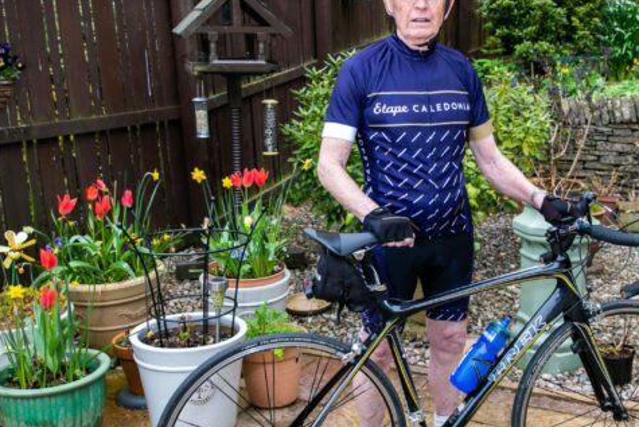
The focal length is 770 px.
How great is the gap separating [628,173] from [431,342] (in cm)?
413

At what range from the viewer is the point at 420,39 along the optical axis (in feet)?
7.84

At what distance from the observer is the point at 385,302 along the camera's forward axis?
7.41 feet

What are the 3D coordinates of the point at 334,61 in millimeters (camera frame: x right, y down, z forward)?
(102, -981, 4981)

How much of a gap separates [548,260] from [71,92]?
304 centimetres

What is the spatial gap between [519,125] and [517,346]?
2.40 m

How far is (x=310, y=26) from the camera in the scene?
6.83 m

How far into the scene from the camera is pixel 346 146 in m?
2.36

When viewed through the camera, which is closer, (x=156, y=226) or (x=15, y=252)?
(x=15, y=252)

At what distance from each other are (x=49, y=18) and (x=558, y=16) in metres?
5.53

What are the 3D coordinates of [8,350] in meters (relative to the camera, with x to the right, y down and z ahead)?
(-1.13, 0.51, 2.95)

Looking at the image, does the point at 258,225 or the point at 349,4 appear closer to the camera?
the point at 258,225

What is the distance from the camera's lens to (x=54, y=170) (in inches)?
171

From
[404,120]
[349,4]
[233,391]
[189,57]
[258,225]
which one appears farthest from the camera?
[349,4]

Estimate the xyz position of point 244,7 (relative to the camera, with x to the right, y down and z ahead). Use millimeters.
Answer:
(-419, -1169, 4443)

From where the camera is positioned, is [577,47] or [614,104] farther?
[577,47]

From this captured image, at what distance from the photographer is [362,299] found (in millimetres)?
2228

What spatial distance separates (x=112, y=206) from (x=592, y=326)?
2.80m

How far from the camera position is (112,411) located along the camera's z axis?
3395 millimetres

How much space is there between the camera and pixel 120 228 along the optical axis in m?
3.75

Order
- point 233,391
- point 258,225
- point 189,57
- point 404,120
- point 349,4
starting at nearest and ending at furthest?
point 404,120, point 233,391, point 258,225, point 189,57, point 349,4

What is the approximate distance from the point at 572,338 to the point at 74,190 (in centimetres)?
304

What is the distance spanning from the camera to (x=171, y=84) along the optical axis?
517 cm
